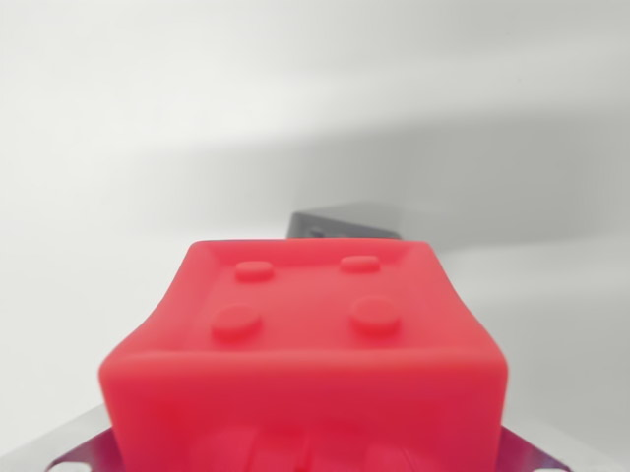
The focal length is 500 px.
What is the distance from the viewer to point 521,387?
27.2 centimetres

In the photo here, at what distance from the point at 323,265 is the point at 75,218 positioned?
18.7 cm

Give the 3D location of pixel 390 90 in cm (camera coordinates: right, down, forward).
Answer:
(3.0, -6.7, 22.7)

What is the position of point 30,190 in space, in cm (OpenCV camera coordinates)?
(-14.1, -2.3, 24.2)

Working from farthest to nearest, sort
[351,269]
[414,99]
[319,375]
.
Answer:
[414,99] → [351,269] → [319,375]

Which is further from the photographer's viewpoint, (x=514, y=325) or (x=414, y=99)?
(x=514, y=325)

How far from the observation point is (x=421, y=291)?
0.303 feet

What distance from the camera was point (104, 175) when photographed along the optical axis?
24.0 centimetres

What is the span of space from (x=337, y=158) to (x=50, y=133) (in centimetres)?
13.4

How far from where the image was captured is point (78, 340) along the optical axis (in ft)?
0.87

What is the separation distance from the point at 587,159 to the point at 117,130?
0.721ft

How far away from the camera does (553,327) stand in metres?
0.26

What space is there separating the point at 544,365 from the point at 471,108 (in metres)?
0.14

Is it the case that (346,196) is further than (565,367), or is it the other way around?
(565,367)

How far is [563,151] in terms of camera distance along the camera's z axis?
23.4cm

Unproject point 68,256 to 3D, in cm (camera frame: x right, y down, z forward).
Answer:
(-12.8, 0.9, 25.2)

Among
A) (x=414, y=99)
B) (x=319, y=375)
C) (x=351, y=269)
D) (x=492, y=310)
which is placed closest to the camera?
(x=319, y=375)

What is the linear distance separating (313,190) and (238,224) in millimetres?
41

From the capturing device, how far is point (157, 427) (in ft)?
0.25

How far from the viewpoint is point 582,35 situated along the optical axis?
0.22 m

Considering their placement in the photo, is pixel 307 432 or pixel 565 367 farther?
pixel 565 367

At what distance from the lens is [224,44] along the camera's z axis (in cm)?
22.2

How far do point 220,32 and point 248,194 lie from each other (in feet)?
0.24
